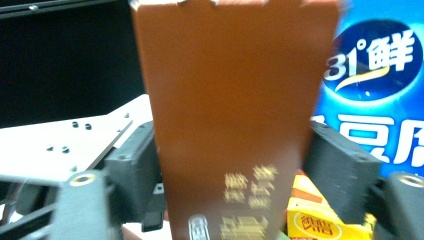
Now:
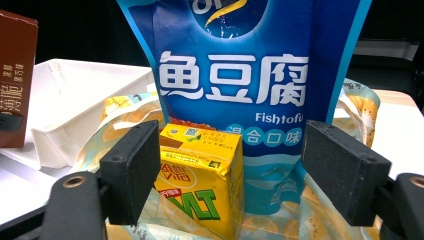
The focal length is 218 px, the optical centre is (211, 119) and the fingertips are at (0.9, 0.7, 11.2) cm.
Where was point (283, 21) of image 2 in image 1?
out of view
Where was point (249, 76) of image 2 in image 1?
[386, 137]
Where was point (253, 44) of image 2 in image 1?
[391, 109]
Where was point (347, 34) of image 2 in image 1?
out of view
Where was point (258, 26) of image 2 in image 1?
[400, 94]
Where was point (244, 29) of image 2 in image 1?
[381, 94]
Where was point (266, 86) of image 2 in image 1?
[407, 147]
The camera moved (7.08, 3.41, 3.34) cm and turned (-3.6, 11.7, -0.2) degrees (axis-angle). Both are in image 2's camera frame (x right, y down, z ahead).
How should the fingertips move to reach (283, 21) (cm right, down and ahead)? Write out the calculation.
Same point in image 1: out of view, so can't triangulate
Estimated depth ≈ 13.6 cm
Right of the camera = (x - centre x) × depth / focal length = (283 - 211) × 13.6 / 218 = 4.5 cm
Down from the camera = (y - centre y) × depth / focal length = (21 - 119) × 13.6 / 218 = -6.1 cm
From the fingertips = (right, down, depth) - fingertips = (4.5, -6.1, 13.6) - (0.9, 0.7, 11.2) = (3.6, -6.8, 2.4) cm
Is that point where the fingertips would close? no
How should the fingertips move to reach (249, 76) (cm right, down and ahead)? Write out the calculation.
Same point in image 1: (386, 137)
Lens distortion: small
Without the rotation = (386, 137) rotated by (3.6, -11.7, 0.2) degrees = (322, 122)
Disparity in x = 322 - 249 = 73 px
Pixels from centre = 322 - 211 = 111 px
Depth = (focal length × move right - pixels from centre × move ahead) / disparity = (218 × 7.08 - 111 × 3.34) / 73 = (1543.44 - 370.74) / 73 = 1172.7 / 73 = 16.1 cm
Right of the camera = (x - centre x) × depth / focal length = (249 - 211) × 16.1 / 218 = 2.8 cm
Down from the camera = (y - centre y) × depth / focal length = (76 - 119) × 16.1 / 218 = -3.2 cm
From the fingertips = (right, down, depth) - fingertips = (2.8, -3.2, 16.1) - (0.9, 0.7, 11.2) = (1.9, -3.9, 4.9) cm
Is that point where the fingertips would close? no
